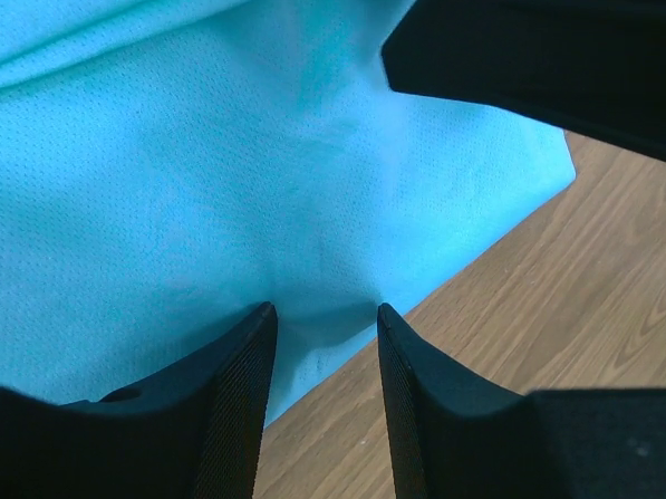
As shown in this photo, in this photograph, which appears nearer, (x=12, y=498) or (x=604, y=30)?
(x=12, y=498)

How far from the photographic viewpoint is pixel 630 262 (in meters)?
0.257

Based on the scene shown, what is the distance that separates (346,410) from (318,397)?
1.6 cm

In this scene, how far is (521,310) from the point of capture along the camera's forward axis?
0.715 ft

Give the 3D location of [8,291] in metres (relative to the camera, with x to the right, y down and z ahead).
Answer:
(-0.080, 0.011, 0.109)

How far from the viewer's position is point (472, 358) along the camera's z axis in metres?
0.208

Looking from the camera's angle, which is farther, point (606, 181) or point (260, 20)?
point (606, 181)

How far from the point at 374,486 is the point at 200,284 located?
0.129 meters

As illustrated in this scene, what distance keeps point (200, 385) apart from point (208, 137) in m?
0.070

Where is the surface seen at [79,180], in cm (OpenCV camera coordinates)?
(-6.3, -1.7, 11.0)

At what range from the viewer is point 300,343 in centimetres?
15.4

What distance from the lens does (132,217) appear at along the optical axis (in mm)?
118

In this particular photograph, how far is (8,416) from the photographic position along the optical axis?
0.035 m

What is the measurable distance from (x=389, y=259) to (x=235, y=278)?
55mm

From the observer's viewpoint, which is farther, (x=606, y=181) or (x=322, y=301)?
(x=606, y=181)

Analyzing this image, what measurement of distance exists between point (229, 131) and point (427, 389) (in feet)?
0.287

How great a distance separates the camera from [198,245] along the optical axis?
0.127 metres

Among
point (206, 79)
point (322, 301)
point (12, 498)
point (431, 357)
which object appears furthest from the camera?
point (322, 301)

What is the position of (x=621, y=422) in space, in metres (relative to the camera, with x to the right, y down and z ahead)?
(0.021, 0.013, 0.031)

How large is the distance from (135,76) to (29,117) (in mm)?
26

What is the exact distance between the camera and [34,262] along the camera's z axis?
0.360ft

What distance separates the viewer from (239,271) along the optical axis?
135mm

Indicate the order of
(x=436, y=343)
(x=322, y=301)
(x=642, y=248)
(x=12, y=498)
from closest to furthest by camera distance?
(x=12, y=498), (x=322, y=301), (x=436, y=343), (x=642, y=248)
